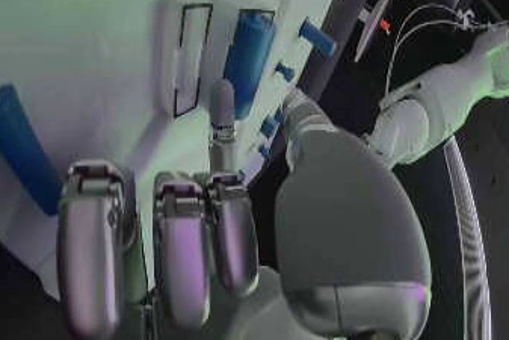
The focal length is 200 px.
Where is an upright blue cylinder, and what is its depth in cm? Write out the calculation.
Pixel: (249, 58)
Edge pixels: (226, 56), (264, 67)
Apparent span = sqrt((264 - 226)^2 + (67 - 56)^2) = 40 px
True span: about 2.4 cm
Depth = focal length * true span / apparent span = 200 * 2.4 / 40 = 12.0 cm
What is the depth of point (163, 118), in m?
0.126
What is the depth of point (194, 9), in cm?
8.5
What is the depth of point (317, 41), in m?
0.200
